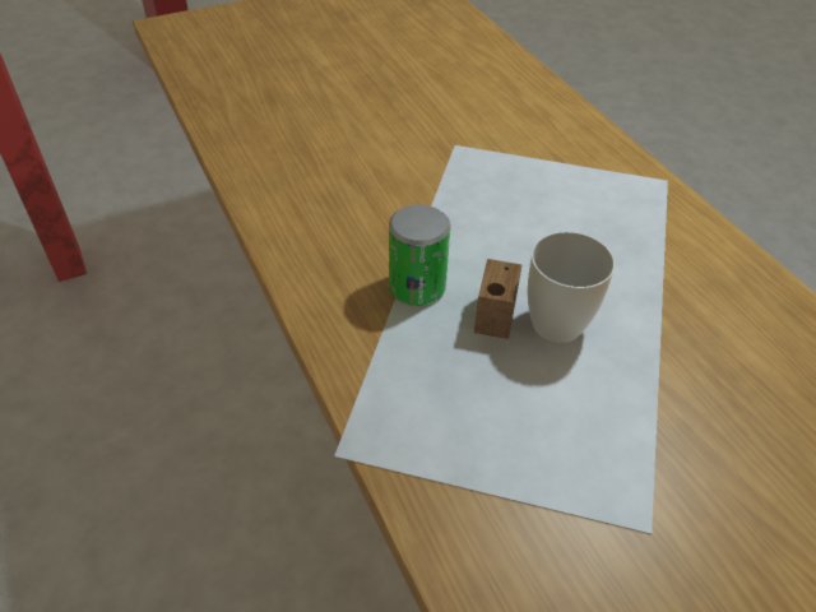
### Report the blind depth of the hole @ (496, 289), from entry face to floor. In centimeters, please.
Around 1.5 cm

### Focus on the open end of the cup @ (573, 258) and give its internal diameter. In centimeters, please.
Around 9.0 cm

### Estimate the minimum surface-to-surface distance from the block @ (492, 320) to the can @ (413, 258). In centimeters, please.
Around 4.7 cm

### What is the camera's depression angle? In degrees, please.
Around 47°

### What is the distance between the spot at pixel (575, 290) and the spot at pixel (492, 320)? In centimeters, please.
Around 11.7 cm

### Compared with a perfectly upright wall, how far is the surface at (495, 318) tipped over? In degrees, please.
Around 0°

